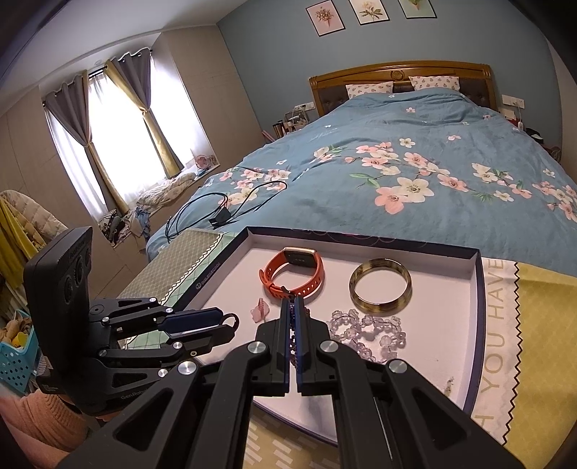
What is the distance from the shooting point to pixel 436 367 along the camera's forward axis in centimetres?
12.5

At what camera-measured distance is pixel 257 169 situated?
39.40 inches

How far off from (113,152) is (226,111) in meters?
1.388

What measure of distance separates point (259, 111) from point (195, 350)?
117.93 inches

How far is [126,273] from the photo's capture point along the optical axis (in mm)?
1635

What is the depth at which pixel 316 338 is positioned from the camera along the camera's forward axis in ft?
0.288

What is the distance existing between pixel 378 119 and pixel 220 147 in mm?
1889

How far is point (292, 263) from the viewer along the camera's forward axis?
0.263 meters

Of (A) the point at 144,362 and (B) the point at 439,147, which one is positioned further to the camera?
(B) the point at 439,147

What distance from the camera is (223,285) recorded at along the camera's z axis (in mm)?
282

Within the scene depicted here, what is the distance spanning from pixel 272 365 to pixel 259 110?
3044 mm

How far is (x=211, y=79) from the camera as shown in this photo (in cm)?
189.8

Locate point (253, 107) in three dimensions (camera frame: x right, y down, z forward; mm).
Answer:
(-472, -1869, 2449)

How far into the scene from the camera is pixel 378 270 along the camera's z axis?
8.55 inches

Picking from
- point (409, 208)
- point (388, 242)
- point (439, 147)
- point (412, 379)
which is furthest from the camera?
point (439, 147)

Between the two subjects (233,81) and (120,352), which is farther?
(233,81)

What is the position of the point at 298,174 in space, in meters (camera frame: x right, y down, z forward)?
(0.032, -0.279, 0.789)

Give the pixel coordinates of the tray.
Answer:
(476, 324)
